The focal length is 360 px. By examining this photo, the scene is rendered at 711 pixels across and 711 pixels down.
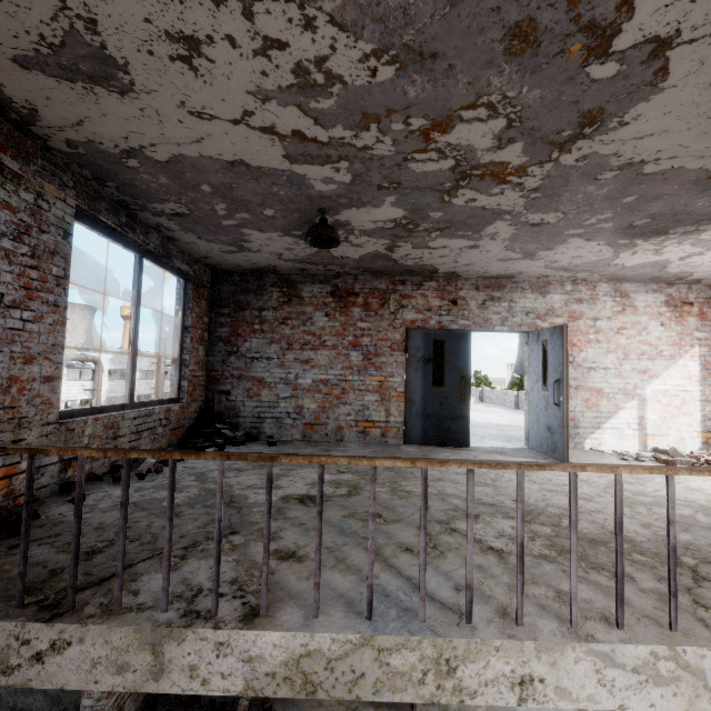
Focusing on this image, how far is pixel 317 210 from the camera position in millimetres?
4250

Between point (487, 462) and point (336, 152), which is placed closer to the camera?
point (487, 462)

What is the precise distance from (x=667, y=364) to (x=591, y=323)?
1.60 m

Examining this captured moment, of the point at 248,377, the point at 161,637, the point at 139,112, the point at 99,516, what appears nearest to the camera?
the point at 161,637

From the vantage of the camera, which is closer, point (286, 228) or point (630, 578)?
point (630, 578)

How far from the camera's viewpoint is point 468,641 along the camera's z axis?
5.59 feet

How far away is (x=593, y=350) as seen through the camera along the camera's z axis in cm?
677

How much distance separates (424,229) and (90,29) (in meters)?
3.60

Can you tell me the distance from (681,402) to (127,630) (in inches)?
347

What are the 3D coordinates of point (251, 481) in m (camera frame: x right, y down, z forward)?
(-1.19, 1.45, 4.08)

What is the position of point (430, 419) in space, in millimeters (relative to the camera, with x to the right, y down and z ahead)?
(1397, 1190, 6625)

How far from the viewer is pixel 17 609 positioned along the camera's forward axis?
182 cm

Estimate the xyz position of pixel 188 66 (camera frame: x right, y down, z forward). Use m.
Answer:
(-1.08, -1.87, 2.29)

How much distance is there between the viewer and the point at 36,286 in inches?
126

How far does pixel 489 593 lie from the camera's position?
207cm

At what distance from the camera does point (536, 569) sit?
7.73 ft

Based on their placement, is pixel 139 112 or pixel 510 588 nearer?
pixel 510 588

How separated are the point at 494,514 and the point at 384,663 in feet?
6.43

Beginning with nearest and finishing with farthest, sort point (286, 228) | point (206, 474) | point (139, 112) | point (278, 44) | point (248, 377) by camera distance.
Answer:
point (278, 44)
point (139, 112)
point (206, 474)
point (286, 228)
point (248, 377)

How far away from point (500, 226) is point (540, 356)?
283 centimetres

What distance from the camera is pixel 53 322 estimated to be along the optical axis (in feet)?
11.1

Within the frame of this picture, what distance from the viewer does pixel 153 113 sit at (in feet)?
8.96

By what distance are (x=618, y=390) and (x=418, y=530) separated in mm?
5919
